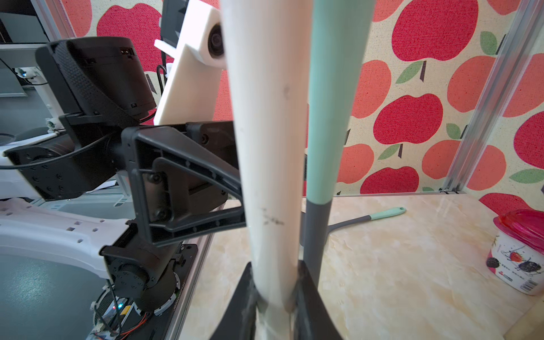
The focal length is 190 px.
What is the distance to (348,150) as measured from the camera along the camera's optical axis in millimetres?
565

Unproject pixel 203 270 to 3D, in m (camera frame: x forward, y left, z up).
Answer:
(0.382, 0.141, -0.201)

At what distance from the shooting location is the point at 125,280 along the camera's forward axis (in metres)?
0.26

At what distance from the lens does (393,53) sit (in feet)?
1.48

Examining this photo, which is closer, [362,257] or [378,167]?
[362,257]

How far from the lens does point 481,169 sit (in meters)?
0.54

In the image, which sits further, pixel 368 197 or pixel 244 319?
pixel 368 197

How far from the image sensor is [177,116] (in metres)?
0.14

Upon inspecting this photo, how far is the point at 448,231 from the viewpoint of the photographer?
0.44 meters

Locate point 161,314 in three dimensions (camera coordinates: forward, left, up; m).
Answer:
(0.312, 0.184, -0.232)

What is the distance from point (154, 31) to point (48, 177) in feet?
1.37

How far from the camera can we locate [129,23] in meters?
0.43

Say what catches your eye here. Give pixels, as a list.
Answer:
- spatula (330, 102)

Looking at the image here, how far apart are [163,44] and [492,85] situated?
722 millimetres

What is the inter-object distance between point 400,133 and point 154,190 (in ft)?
2.02

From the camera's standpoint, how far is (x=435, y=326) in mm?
290

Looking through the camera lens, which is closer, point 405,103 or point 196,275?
point 196,275

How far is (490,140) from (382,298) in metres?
0.52
